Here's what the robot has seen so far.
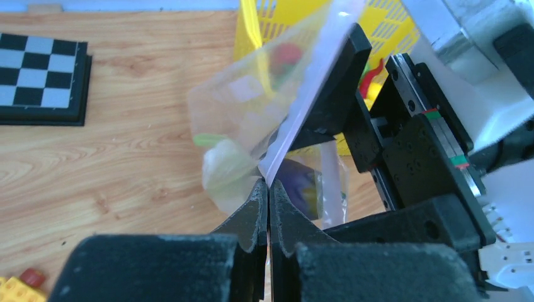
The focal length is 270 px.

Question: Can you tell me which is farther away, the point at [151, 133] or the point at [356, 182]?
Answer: the point at [356, 182]

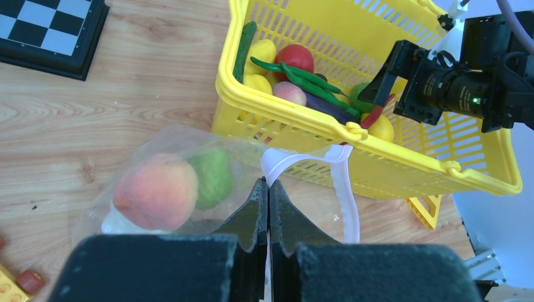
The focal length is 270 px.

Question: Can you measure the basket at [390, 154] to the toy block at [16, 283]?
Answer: about 43.7cm

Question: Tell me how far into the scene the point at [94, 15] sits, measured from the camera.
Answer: about 42.0cm

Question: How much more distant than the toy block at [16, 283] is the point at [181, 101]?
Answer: about 17.6cm

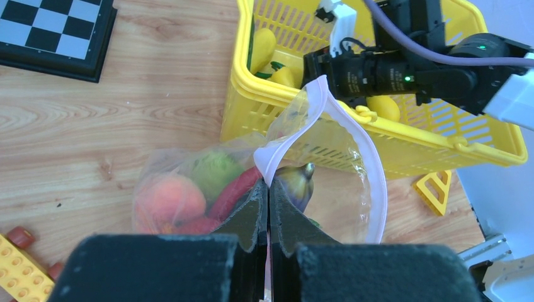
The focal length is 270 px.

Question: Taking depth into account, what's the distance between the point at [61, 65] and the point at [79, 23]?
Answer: about 7.6cm

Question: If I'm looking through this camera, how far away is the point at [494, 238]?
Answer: about 67.7cm

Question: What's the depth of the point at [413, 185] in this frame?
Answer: about 62.3cm

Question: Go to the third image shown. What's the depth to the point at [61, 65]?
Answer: about 39.3cm

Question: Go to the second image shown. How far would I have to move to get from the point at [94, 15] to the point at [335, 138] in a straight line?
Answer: about 42.1cm

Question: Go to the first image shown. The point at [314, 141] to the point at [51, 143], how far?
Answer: about 46.0cm

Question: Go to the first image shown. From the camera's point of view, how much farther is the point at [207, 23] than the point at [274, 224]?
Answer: about 57.0cm

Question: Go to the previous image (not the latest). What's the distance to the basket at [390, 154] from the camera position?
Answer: about 30.4cm

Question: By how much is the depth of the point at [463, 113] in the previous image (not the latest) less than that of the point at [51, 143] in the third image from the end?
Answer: 9.8cm

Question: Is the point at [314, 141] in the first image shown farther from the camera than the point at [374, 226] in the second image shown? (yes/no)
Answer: no

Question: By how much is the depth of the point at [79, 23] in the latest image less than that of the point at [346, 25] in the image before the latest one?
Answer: 8.6cm

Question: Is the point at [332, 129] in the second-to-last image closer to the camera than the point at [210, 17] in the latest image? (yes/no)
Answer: yes

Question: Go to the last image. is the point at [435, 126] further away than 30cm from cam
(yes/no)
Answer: yes

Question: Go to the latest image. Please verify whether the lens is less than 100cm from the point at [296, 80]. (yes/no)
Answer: yes

